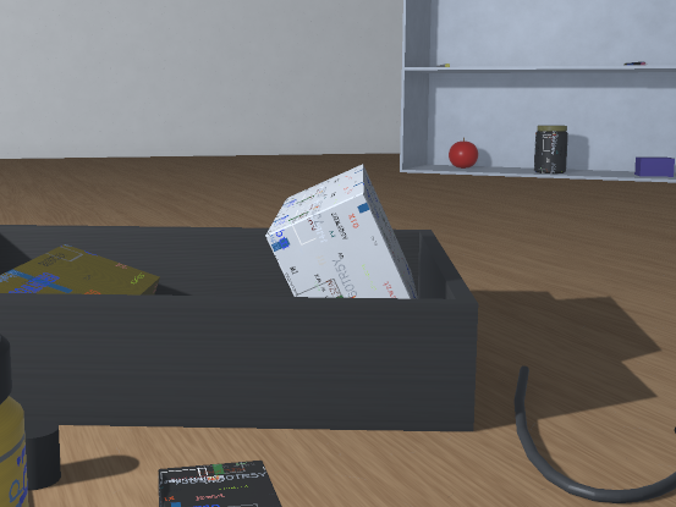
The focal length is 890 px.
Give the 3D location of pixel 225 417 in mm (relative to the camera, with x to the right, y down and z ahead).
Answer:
(-64, 94, 512)

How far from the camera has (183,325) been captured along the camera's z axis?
503mm

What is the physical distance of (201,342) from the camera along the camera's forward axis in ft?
1.656

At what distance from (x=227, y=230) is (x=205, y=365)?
0.959 ft

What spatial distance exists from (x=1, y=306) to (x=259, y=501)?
24.5 centimetres

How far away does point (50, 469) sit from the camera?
0.431 m

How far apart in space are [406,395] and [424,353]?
0.087 ft

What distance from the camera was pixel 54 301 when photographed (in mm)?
502

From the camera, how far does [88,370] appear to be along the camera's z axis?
508 millimetres

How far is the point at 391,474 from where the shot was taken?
0.451 meters

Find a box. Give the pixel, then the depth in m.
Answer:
(340,242), 0.536 m

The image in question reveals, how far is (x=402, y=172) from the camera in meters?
2.476

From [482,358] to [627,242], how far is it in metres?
0.653

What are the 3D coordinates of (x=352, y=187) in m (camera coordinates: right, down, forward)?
(0.009, -0.042, 0.573)

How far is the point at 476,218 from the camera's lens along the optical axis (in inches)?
58.66
